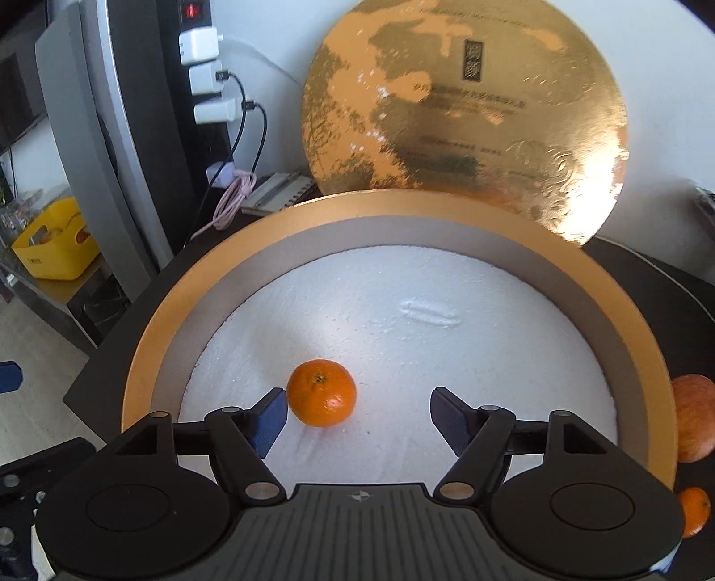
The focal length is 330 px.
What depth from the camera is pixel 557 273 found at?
274 millimetres

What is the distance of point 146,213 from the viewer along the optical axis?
41.0 centimetres

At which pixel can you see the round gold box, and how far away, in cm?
(147, 353), 18.9 cm

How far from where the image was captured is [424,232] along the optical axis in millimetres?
338

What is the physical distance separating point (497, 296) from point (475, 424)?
0.766 ft

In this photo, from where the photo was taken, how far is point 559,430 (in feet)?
0.241

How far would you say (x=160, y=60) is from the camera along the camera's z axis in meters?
0.301

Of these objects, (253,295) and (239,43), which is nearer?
(253,295)

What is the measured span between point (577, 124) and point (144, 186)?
0.555 metres

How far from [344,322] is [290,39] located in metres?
0.416

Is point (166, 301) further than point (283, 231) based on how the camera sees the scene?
No

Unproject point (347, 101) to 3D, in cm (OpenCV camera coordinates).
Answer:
(-1.4, -23.7, 32.5)

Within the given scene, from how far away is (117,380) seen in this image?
0.869 ft

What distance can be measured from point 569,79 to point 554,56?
30 millimetres

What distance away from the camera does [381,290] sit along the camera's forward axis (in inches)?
12.28

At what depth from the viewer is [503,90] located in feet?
0.904

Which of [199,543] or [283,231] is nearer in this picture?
[199,543]

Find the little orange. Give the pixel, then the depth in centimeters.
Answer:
(321, 393), 20.1 centimeters

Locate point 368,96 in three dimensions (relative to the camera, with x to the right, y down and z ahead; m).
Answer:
(0.009, -0.239, 0.317)

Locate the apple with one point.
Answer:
[695, 417]
